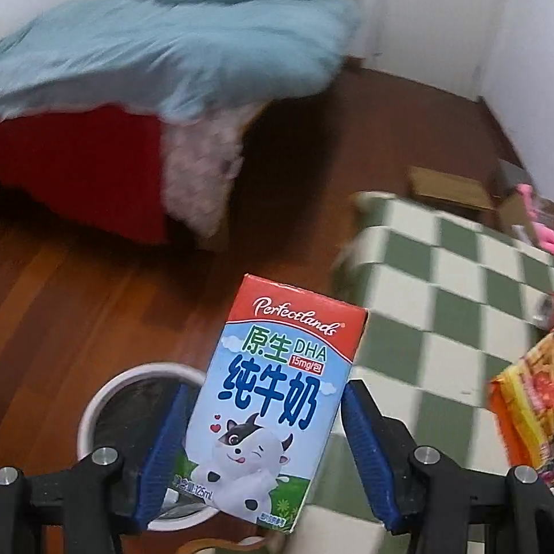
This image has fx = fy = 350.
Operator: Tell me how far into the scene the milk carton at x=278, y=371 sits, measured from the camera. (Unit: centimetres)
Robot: Somewhere near 11.4 cm.
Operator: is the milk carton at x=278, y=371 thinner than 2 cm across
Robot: no
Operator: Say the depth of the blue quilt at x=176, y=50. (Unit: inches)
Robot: I'd say 19.5 in.
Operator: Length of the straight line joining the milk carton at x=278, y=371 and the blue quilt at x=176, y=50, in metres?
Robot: I'd say 0.617 m.
